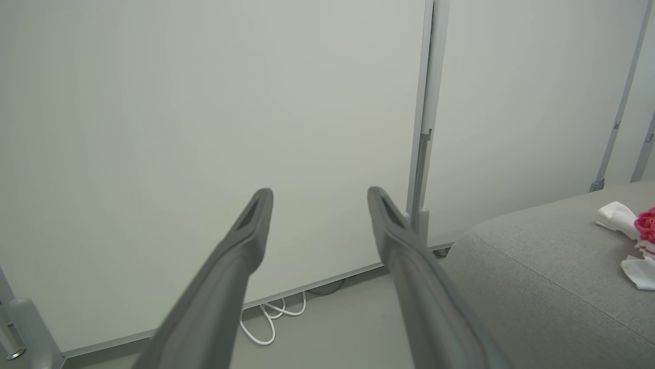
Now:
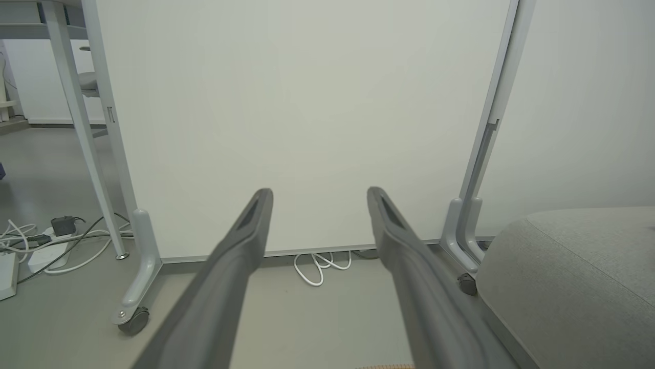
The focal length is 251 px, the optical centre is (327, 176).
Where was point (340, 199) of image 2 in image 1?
[279, 239]
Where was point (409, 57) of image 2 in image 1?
[330, 75]
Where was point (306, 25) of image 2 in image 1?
[203, 48]
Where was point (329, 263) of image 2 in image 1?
[281, 311]
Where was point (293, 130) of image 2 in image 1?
[209, 170]
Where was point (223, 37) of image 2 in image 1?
[96, 70]
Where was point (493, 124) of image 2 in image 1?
[426, 134]
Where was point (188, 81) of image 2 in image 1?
[56, 128]
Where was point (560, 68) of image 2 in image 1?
[479, 73]
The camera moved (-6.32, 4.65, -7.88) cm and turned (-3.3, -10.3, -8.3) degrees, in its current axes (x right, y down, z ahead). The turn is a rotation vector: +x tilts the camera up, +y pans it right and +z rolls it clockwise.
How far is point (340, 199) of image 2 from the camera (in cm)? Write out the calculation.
In image 1: (279, 239)
Lens distortion: small
Without the rotation = (279, 239) rotated by (3.3, 10.3, 8.3) degrees = (318, 219)
Parallax in x = 318 - 340 = -22 px
Pixels from centre = 318 - 327 = -9 px
Depth = (focal length * move right - pixels from centre * move ahead) / parallax = (251 * (-6.32) - (-9) * (-7.88)) / (-22) = (-1586.32 - 70.92) / (-22) = -1657.24 / (-22) = 75.3 cm
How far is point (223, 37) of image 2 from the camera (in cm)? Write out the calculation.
In image 1: (96, 70)
Lens distortion: too large to triangulate
Depth by eye ~ 55.4 cm
